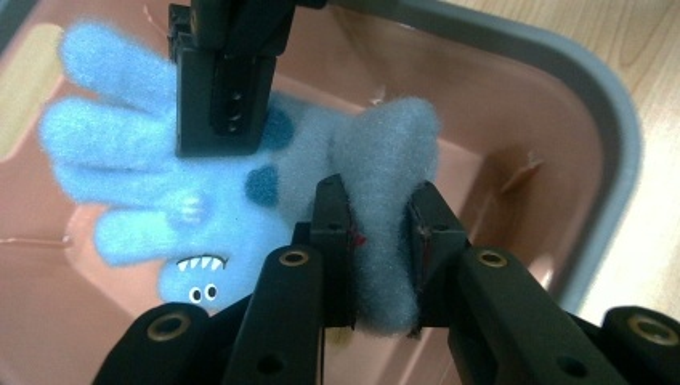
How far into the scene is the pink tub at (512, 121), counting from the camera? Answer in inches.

about 5.5 in

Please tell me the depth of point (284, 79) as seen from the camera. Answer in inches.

about 8.6 in

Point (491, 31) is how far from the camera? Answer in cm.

about 10.7 cm

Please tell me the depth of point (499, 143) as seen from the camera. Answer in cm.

about 16.0 cm

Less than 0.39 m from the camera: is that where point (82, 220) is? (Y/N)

Y

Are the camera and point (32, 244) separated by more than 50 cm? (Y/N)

N

